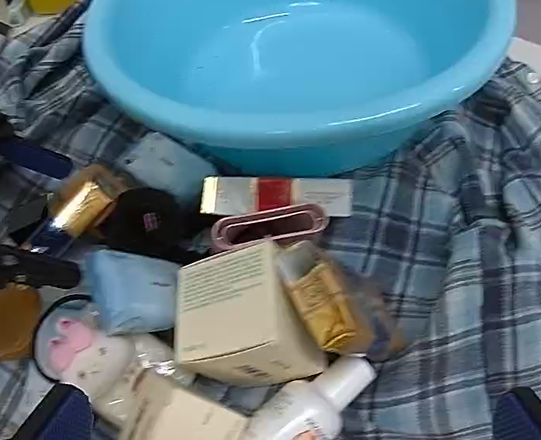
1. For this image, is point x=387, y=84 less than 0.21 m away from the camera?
No.
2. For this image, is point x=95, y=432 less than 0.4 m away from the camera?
Yes.
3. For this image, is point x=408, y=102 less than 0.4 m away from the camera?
Yes.
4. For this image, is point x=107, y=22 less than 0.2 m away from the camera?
No.
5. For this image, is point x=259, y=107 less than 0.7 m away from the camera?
Yes.
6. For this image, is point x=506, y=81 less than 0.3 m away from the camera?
No.
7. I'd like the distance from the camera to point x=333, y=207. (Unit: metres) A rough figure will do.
0.28 m.
